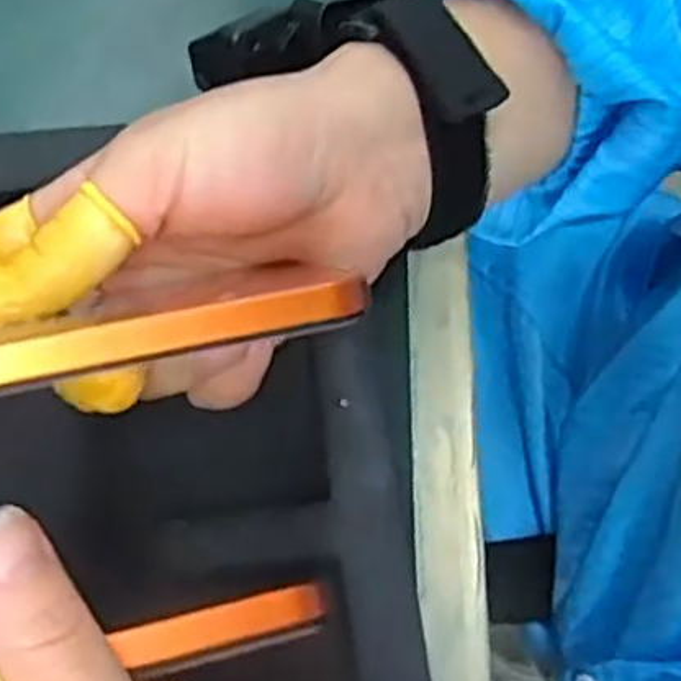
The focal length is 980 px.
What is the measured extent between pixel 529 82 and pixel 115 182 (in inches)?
5.01

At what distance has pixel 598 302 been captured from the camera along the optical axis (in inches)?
17.46

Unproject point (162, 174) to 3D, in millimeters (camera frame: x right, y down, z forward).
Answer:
(-42, -40, 228)

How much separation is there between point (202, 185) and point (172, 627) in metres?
0.099

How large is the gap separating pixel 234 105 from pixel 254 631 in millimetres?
121

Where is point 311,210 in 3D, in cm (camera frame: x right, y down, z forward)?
(-0.8, -3.4, 25.2)

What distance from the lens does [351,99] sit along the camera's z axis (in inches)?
9.86

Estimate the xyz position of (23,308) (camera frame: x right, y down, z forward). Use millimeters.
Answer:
(-74, -8, 224)

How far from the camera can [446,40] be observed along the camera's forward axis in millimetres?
262

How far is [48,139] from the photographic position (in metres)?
0.292

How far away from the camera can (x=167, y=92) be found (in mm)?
350

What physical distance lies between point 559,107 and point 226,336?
0.139 m

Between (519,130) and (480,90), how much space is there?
0.035m

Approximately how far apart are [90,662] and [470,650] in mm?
154

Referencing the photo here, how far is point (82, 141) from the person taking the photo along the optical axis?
0.966ft

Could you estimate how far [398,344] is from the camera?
12.48 inches

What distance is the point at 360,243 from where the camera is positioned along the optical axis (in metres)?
0.262

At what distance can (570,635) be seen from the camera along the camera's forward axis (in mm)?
347
